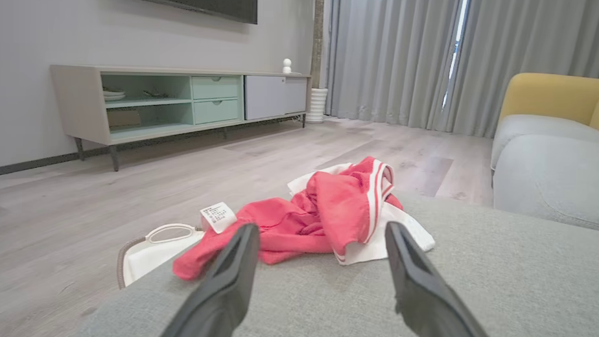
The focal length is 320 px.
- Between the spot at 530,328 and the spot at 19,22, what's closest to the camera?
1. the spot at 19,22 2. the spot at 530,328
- 2
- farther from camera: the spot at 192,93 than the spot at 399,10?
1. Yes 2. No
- 2
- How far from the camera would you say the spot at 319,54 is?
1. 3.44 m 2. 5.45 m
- 1
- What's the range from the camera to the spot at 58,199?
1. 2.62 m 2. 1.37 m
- 2
